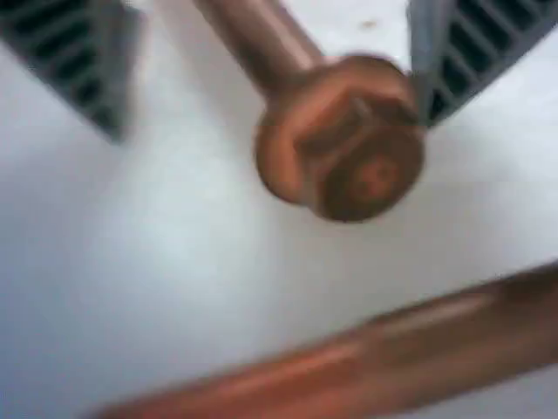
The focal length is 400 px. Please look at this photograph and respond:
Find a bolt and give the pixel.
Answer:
(341, 162)

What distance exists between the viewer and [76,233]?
5.24 inches

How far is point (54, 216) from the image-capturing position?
131 mm

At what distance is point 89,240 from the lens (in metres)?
0.133

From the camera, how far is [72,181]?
0.124 metres

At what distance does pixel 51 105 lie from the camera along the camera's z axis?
113 millimetres

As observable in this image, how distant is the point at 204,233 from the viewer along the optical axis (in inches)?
4.96

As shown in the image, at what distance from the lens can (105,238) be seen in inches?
5.21

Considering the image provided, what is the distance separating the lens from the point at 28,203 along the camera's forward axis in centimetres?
13.0
